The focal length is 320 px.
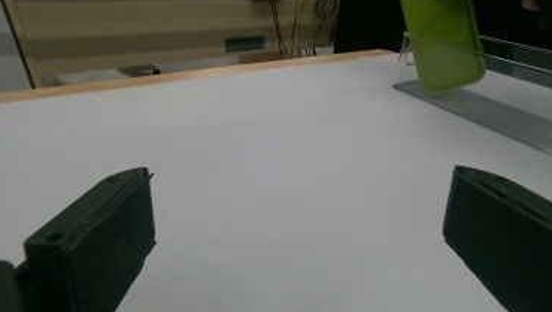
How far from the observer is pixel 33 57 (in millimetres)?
1165

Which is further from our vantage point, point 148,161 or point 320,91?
point 320,91

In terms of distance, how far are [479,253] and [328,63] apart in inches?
19.75

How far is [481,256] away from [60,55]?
1486mm

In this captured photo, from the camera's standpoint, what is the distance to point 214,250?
192mm

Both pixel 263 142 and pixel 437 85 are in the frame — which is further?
pixel 437 85

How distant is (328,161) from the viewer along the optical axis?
0.936ft

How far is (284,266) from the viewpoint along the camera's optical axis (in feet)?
0.610

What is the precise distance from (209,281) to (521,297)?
0.459 feet

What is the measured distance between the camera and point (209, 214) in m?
0.218

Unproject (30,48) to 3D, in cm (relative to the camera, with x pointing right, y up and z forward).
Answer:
(-89.9, 39.4, 114.6)

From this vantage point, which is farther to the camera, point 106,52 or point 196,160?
point 106,52

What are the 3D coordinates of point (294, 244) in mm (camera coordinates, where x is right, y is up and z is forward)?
(11, -55, 201)

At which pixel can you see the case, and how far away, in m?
[442,33], 0.424 m

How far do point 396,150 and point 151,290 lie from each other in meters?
0.242

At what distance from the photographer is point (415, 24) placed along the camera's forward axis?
0.427 meters

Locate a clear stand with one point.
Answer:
[408, 45]

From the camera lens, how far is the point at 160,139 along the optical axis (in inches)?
11.73

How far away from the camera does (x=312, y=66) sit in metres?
0.526
